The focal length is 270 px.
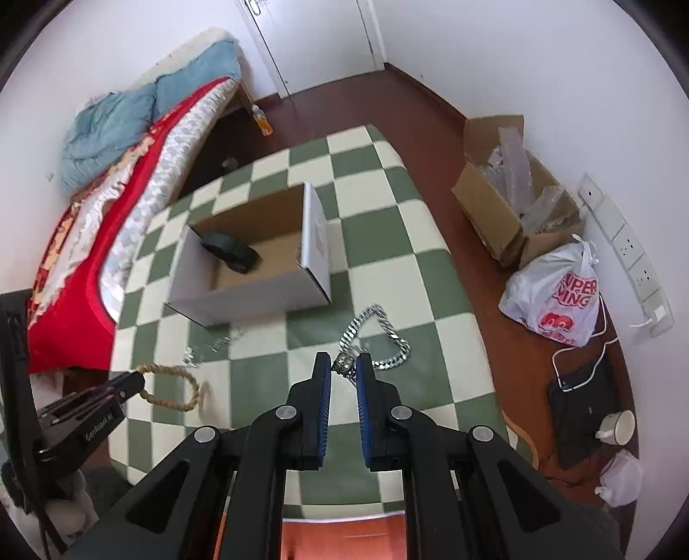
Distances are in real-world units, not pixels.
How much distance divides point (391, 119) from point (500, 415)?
1.483m

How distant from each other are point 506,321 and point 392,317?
0.550 m

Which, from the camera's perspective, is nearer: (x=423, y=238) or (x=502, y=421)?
(x=502, y=421)

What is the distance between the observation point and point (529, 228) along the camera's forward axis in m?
0.611

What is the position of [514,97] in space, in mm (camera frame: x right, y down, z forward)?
(576, -655, 561)

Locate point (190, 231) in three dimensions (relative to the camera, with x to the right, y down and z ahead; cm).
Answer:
(-20.4, -8.3, 30.7)

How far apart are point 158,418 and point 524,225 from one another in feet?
3.118

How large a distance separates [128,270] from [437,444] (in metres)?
0.675

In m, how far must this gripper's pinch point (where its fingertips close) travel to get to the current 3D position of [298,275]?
0.118

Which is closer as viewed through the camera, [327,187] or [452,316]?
[452,316]

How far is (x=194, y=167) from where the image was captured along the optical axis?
1535 mm

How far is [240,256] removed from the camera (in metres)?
0.310

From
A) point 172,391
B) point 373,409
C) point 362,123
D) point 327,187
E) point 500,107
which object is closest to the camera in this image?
point 373,409

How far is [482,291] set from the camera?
2.249 ft

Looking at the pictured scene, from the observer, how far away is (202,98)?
3.310 ft

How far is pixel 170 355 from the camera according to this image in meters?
0.308

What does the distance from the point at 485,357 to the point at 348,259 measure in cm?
18.1

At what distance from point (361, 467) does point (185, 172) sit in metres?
1.000

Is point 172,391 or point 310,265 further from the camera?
point 172,391

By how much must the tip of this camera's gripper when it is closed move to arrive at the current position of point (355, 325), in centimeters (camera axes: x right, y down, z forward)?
(1.1, -0.4, 13.2)

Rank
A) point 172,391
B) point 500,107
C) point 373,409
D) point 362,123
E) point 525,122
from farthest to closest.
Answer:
point 362,123 → point 500,107 → point 525,122 → point 172,391 → point 373,409

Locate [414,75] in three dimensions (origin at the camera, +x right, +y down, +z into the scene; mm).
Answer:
(486, -1466, 1293)

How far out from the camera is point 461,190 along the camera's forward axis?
0.717 metres

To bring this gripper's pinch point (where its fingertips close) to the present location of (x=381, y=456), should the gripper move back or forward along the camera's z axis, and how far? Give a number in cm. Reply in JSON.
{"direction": "back", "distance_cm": 6.9}

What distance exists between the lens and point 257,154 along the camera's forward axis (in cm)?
135.8

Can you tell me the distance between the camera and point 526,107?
1.730 ft

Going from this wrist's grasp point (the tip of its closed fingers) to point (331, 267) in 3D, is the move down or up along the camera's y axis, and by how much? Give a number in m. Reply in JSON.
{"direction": "up", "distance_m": 0.066}
